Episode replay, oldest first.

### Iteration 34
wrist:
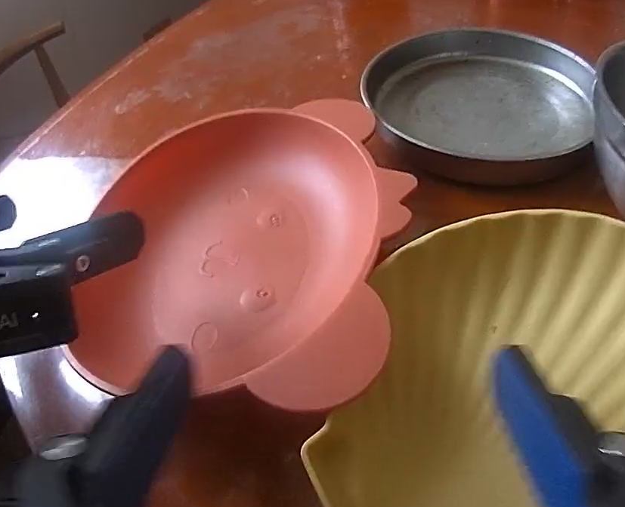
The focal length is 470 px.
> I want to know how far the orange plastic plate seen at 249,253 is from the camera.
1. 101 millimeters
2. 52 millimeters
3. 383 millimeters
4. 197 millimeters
4
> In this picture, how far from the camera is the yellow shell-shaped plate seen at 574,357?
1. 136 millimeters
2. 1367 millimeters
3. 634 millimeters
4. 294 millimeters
1
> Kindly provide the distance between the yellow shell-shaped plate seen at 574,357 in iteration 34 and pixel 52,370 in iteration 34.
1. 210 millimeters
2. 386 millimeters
1
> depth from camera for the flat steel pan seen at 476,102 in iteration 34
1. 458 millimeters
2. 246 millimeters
2

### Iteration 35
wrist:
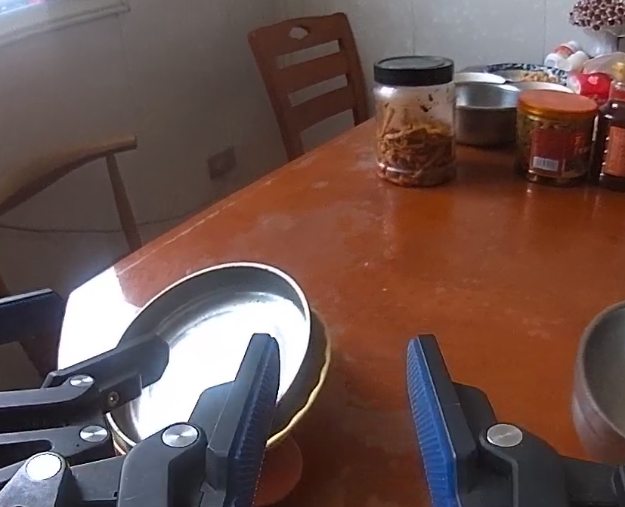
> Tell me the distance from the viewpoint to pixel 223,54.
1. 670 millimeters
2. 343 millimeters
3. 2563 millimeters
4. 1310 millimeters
4
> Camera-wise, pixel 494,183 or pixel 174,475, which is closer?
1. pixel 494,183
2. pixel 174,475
2
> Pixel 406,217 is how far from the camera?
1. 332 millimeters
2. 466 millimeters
2

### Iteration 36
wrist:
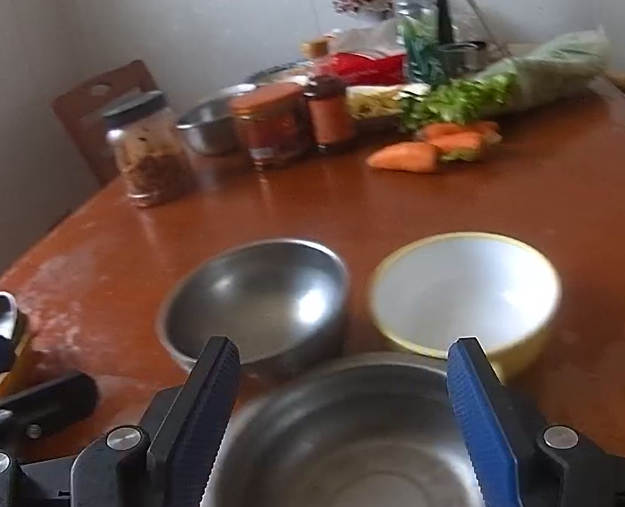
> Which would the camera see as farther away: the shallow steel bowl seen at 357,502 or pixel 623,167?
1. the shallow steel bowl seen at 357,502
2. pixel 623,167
2
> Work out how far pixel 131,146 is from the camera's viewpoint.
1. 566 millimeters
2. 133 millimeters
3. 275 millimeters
1
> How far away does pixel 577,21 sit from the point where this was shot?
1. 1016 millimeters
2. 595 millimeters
1
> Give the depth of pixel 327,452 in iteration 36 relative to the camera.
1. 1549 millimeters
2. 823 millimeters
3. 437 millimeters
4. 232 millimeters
4
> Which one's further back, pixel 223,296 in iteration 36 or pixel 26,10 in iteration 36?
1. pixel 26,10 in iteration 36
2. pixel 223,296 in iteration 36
1
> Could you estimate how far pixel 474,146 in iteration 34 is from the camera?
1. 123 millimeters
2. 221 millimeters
2
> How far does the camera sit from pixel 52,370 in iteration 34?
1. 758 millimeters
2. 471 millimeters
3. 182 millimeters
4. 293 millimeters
3
